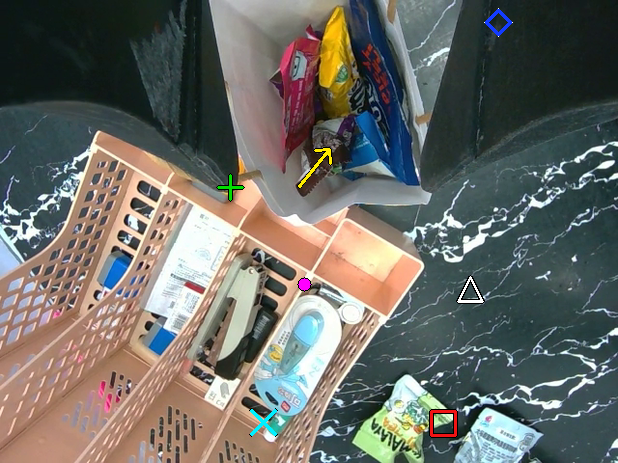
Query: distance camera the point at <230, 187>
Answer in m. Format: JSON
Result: {"value_m": 0.139}
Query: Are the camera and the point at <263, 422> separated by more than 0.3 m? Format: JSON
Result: {"value": true}
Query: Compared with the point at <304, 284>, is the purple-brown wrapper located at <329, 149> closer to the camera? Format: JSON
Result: {"value": true}
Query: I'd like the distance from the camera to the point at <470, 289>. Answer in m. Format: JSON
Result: {"value_m": 0.422}
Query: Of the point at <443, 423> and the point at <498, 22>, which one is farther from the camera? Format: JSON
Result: {"value": "point at <443, 423>"}
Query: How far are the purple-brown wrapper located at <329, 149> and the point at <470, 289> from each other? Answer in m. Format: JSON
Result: {"value_m": 0.251}
